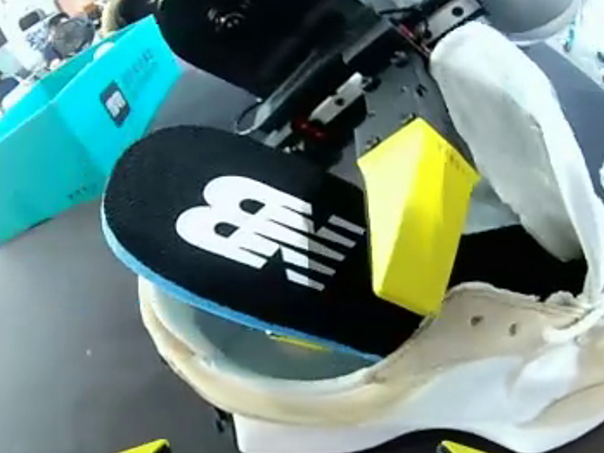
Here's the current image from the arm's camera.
the point at (33, 108) or the point at (343, 386) nearer camera ... the point at (343, 386)
the point at (97, 85) camera range ... 0.386 meters
distance from the point at (97, 85) to the point at (33, 108) ... 0.353 meters
the point at (184, 89) depth from viewpoint ... 0.562 meters
Euclidean distance the point at (184, 89) to the point at (499, 448) ... 0.618 meters
